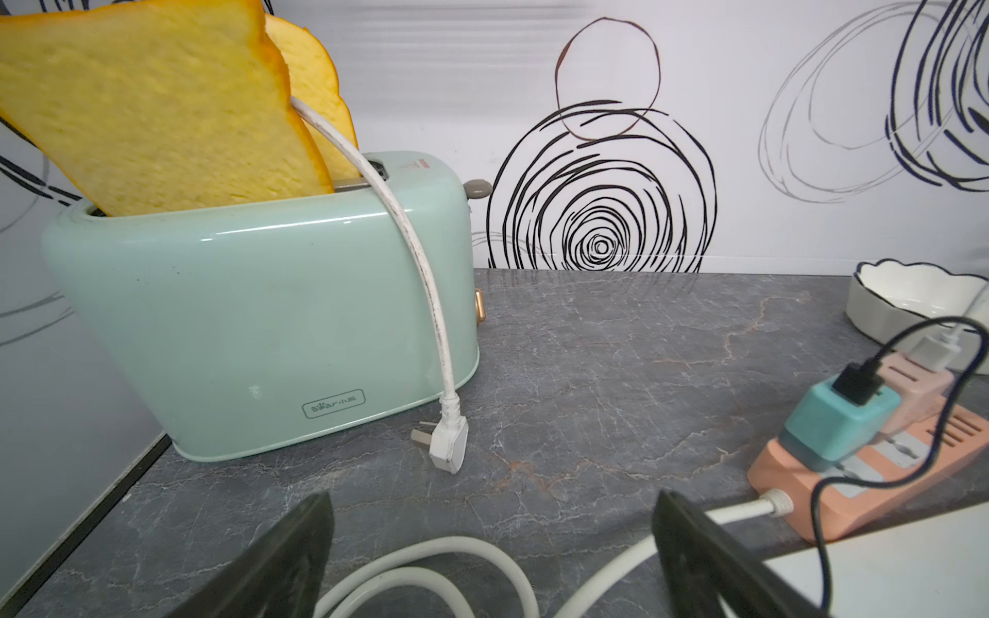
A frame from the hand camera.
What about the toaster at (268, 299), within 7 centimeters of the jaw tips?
No
